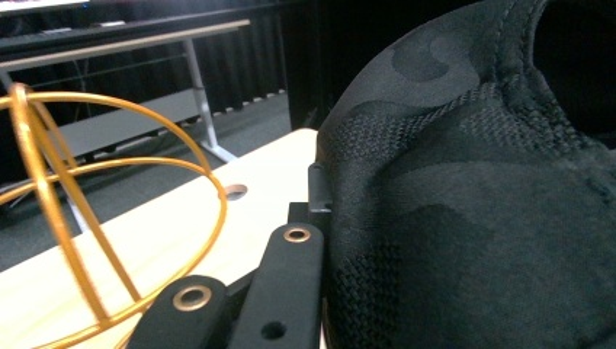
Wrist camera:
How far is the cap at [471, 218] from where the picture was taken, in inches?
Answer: It's about 2.4 in away.
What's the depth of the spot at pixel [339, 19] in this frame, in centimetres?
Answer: I'd say 130.2 cm.
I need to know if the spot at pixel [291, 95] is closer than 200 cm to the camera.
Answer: yes
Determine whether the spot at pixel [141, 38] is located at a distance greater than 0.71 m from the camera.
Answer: yes
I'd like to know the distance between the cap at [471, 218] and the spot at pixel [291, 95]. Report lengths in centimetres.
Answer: Roughly 157.0 cm in a straight line.
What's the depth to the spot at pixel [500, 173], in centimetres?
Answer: Roughly 6.2 cm.
